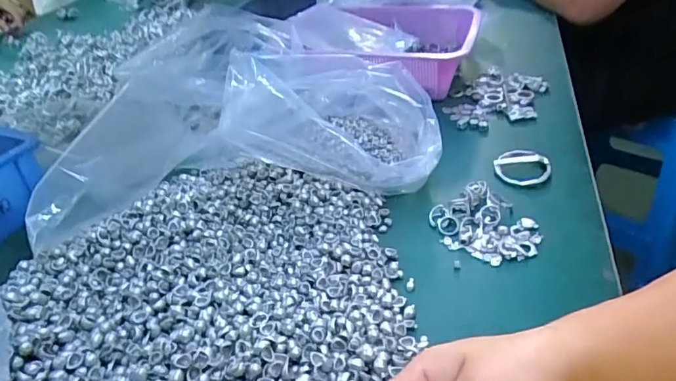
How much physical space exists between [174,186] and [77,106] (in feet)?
0.962

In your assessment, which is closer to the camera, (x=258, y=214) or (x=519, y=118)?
(x=258, y=214)

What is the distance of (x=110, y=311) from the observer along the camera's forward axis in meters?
0.403

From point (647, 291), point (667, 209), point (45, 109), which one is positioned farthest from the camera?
point (667, 209)

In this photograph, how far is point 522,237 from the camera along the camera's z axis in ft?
1.509

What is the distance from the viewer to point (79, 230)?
47.1 cm

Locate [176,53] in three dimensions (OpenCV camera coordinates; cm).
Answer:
(-20.0, -16.9, 61.0)

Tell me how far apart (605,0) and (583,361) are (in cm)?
71.9

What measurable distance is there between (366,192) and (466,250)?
0.397 feet

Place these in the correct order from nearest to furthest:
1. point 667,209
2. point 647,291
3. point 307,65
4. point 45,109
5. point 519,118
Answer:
point 647,291 → point 307,65 → point 519,118 → point 45,109 → point 667,209

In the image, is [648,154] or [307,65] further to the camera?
[648,154]

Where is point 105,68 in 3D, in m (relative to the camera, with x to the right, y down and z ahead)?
(-0.403, -0.212, 0.857)

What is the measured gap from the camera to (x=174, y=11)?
1.145 m

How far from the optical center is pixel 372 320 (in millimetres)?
395

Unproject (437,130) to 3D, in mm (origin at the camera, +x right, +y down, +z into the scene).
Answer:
(103, -62, 509)

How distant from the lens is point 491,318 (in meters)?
0.422

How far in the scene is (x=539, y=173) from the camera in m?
0.528

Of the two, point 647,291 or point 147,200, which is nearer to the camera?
point 647,291

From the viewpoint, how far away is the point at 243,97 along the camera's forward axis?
50.4 centimetres

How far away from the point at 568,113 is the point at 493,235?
0.802 feet

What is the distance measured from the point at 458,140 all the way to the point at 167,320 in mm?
384

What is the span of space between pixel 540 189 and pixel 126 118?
1.541 ft

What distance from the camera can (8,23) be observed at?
1.086 meters
